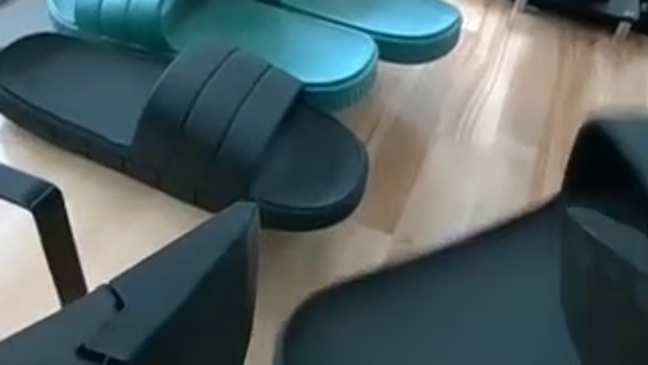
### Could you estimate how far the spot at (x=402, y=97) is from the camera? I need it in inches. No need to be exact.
In camera coordinates, the spot at (x=402, y=97) has a depth of 21in.

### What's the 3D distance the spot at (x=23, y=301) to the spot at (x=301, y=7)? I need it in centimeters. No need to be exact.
The distance of the spot at (x=23, y=301) from the spot at (x=301, y=7) is about 28cm.

